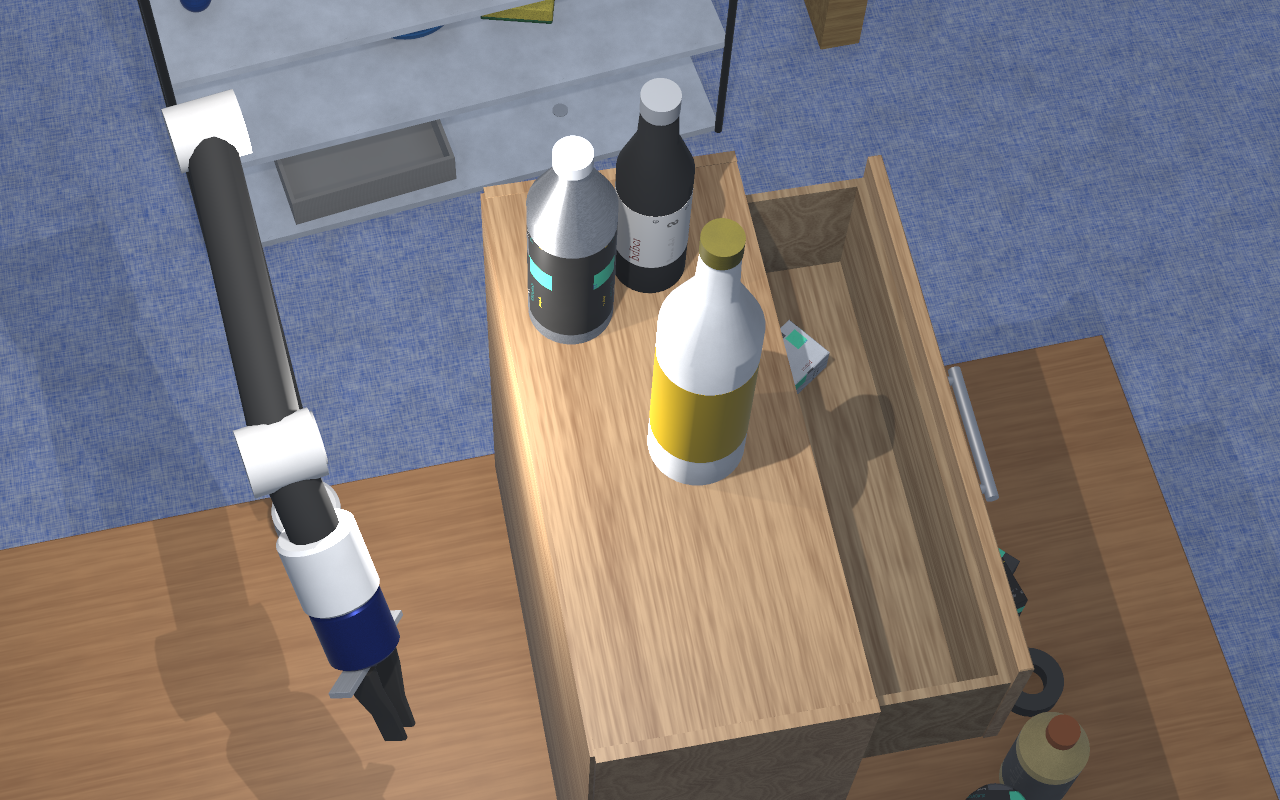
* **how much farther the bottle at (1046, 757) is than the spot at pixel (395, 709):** 0.28 m
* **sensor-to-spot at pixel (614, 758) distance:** 1.56 m
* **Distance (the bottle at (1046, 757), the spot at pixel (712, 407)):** 0.64 m
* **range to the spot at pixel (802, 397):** 1.90 m
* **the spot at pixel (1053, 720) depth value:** 1.98 m
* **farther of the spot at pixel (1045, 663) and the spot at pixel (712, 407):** the spot at pixel (1045, 663)
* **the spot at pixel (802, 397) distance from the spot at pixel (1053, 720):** 0.39 m
